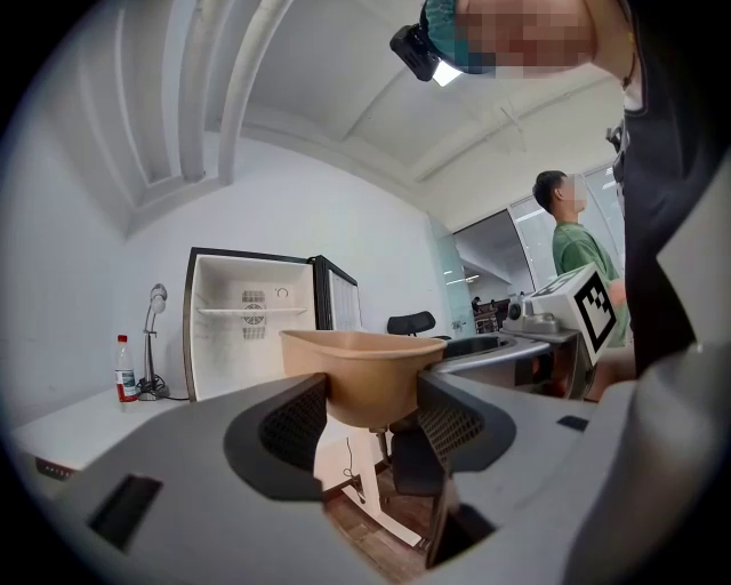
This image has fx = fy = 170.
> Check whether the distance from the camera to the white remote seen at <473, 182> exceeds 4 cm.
not in the image
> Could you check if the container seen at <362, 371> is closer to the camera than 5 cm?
nope
